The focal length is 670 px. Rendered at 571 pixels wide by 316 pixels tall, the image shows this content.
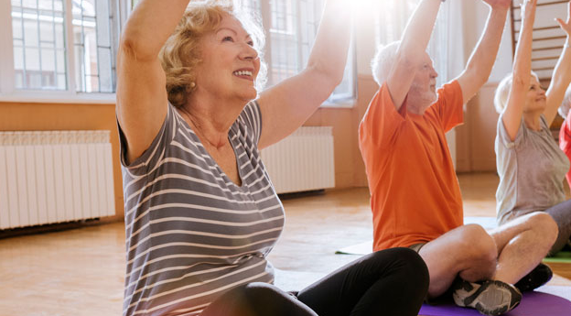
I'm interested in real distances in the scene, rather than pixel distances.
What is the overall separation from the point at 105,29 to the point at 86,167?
3.70 feet

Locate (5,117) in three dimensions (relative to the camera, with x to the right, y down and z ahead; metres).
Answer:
(-1.93, -0.28, 4.58)

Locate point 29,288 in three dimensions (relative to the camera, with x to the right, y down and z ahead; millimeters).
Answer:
(-1097, 561, 2879)

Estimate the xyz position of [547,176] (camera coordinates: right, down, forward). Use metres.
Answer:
(1.14, 0.08, 2.95)

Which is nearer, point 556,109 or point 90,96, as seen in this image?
point 556,109

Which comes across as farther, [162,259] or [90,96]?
[90,96]

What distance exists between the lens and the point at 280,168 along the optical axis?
6388mm

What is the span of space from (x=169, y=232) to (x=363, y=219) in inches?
151

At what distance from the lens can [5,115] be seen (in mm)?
4591

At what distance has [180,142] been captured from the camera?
110cm

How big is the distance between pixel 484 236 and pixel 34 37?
3.83 meters

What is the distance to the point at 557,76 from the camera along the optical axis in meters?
3.32

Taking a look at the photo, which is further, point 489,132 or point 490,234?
point 489,132

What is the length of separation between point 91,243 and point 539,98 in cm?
276

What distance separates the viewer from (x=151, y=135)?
3.41ft

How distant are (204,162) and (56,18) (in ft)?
13.9

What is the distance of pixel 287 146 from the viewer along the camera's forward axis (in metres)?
6.47

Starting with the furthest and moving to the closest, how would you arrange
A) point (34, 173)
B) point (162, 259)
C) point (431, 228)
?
point (34, 173) → point (431, 228) → point (162, 259)

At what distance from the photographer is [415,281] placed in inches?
48.0

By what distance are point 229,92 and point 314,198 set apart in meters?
5.44

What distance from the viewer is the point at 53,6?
4.91m

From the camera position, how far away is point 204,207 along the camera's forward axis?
42.5 inches

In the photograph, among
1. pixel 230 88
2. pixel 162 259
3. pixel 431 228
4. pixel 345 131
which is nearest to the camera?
pixel 162 259
